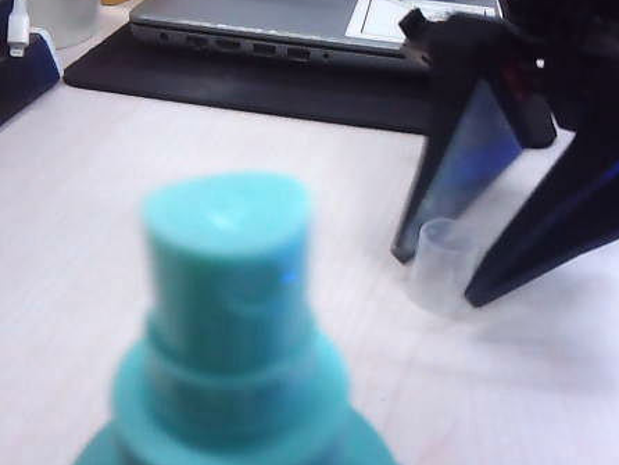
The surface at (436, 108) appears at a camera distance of 0.226 m.
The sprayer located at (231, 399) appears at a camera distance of 0.067 m.
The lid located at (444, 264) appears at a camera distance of 0.205 m.
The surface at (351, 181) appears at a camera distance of 0.282 m.
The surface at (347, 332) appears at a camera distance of 0.204 m.
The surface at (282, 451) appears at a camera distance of 0.069 m.
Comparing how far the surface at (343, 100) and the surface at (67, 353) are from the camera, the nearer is the surface at (67, 353).
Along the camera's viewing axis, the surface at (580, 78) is 0.211 m out.
